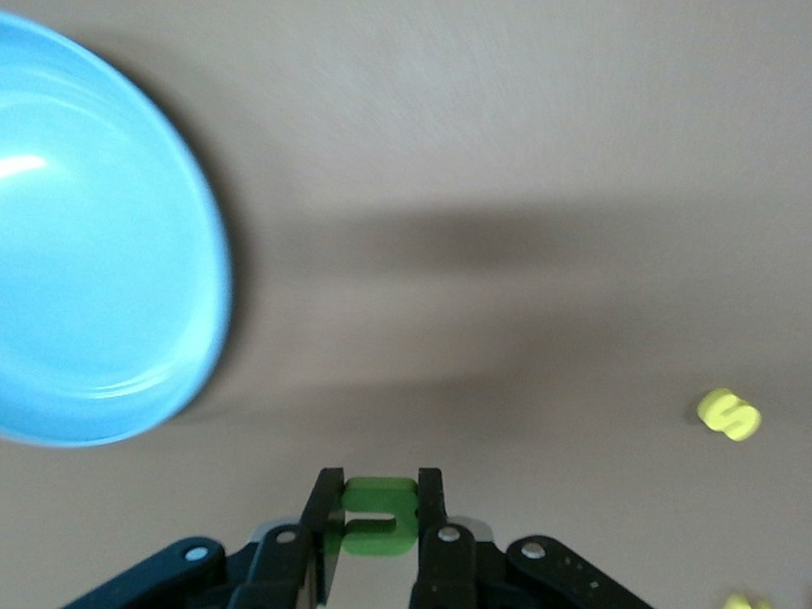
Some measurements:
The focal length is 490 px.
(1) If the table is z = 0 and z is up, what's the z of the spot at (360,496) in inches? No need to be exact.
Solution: 4 inches
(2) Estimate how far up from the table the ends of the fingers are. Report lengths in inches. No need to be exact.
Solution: 4 inches
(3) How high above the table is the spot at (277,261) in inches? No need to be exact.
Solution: 0 inches
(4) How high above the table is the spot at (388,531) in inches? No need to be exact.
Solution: 4 inches
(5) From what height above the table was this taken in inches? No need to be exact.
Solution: 9 inches
